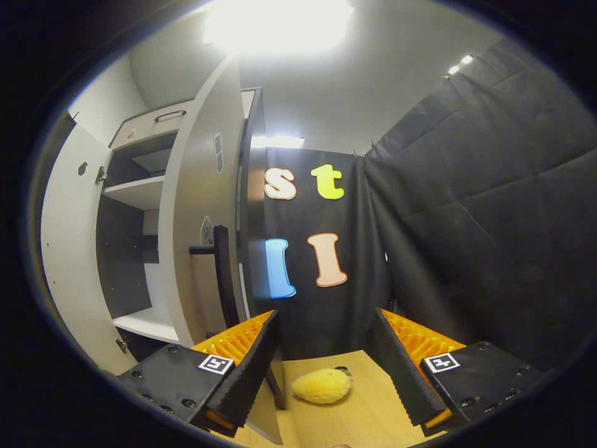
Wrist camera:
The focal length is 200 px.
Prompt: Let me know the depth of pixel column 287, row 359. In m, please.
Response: Around 0.820 metres.

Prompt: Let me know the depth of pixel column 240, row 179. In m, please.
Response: Around 0.380 metres.

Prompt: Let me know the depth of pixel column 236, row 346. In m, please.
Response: Around 0.089 metres.

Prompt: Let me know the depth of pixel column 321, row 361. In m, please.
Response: Around 0.767 metres.

